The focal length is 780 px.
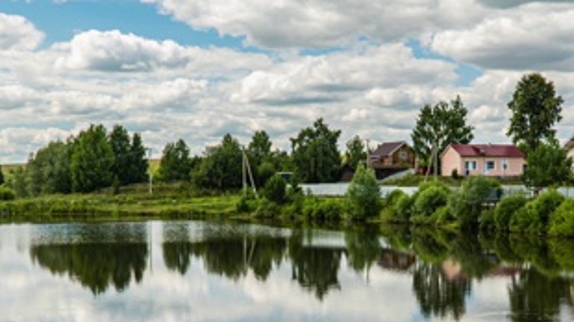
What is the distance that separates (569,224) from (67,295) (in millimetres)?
27331

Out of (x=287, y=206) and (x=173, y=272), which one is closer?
(x=173, y=272)

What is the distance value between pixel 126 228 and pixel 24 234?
7547 mm

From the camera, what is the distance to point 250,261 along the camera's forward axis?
35970mm

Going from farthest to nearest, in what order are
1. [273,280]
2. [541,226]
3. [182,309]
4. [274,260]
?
[541,226] → [274,260] → [273,280] → [182,309]

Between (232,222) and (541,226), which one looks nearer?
(541,226)

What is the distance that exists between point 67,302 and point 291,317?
765 centimetres

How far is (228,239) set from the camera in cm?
4889

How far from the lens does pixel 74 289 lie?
1079 inches

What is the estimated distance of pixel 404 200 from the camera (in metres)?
57.7

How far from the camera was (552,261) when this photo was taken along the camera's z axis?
32.5 metres

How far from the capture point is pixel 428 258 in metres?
35.9

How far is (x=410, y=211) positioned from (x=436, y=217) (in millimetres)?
3793

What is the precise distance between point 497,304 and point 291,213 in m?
45.9

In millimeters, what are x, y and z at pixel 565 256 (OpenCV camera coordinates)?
(12609, 4328, 34495)

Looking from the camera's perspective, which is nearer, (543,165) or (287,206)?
(543,165)

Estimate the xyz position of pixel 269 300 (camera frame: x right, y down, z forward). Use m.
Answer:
(-0.51, 4.28, 24.04)

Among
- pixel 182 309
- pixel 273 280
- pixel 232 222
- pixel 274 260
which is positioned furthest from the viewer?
pixel 232 222

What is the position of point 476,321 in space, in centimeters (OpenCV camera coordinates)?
(483, 408, 1956)

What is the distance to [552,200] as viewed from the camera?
1729 inches

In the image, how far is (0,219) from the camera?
7984cm

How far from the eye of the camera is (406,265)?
33.2 m

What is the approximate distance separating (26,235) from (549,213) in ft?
112
